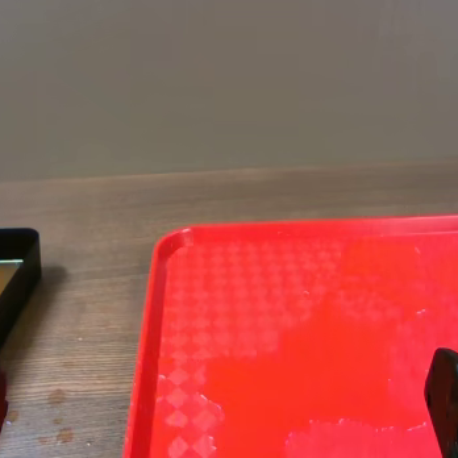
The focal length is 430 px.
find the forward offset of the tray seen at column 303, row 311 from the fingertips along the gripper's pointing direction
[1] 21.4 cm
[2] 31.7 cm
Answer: 1
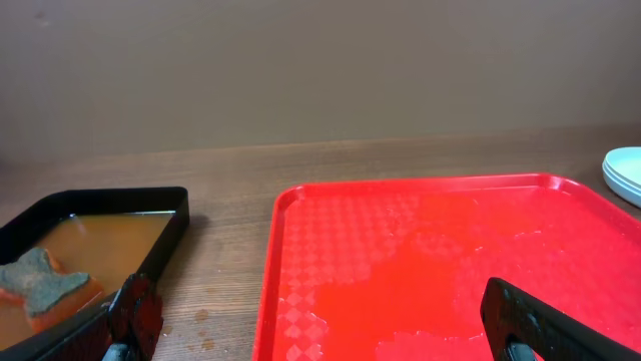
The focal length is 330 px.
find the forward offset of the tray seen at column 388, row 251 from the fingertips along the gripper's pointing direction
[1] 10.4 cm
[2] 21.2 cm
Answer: 2
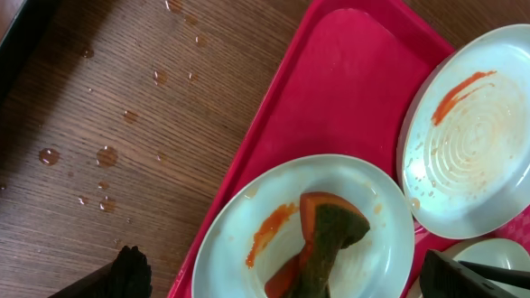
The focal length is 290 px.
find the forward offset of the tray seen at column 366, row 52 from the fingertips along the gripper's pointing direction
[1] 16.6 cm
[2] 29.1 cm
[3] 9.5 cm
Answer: 1
